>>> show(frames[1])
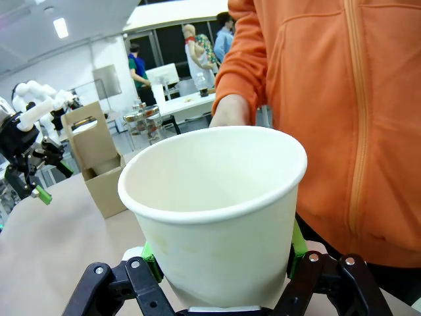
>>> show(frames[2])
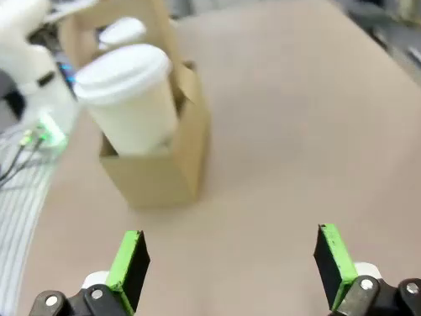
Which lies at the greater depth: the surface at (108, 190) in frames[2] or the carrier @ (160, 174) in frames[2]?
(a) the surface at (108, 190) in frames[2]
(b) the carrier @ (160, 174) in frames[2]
(a) the surface at (108, 190) in frames[2]
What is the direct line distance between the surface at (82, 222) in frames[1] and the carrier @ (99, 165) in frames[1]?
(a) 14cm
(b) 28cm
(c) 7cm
(a) 14cm
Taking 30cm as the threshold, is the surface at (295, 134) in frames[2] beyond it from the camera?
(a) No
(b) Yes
(b) Yes
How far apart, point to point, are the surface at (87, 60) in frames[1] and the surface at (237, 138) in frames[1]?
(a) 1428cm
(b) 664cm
(b) 664cm
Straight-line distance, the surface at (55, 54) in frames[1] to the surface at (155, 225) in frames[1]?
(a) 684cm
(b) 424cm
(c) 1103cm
(a) 684cm
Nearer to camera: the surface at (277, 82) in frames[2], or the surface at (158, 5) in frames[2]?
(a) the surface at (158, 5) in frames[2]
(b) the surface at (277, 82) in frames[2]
(a) the surface at (158, 5) in frames[2]
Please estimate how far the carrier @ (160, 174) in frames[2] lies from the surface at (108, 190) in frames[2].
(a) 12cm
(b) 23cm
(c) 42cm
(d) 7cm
(a) 12cm
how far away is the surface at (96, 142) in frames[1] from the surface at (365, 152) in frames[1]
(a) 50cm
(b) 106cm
(a) 50cm
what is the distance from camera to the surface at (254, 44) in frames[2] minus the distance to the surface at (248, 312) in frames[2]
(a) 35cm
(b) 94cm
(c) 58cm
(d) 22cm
(a) 35cm
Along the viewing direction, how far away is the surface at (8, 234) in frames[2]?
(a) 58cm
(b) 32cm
(a) 58cm
